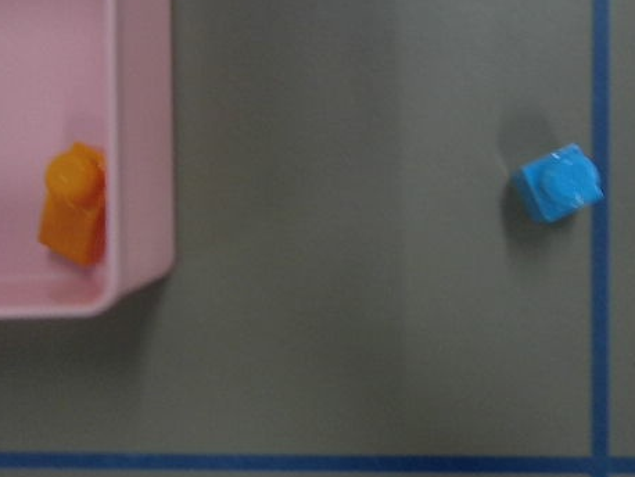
Operator: Could you check if point (574,75) is closer to the camera than 6 inches? Return JSON.
Robot: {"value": false}
Operator: Tell me how far into the scene point (537,259) sits, measured from the camera. Report lengths in inches. No need to be exact. Return JSON.
Robot: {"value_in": 14}
Operator: Please report the distance between the lens and point (253,384). Report lengths in inches. No need to be exact. Return JSON.
Robot: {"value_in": 15}
Operator: Looking at this photo, what's the depth of point (412,233), in inches? No need to be exact. Return JSON.
Robot: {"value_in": 15}
Operator: I'd like the distance from the camera to point (583,237). Report lengths in inches. No need to be exact. Return JSON.
Robot: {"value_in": 14}
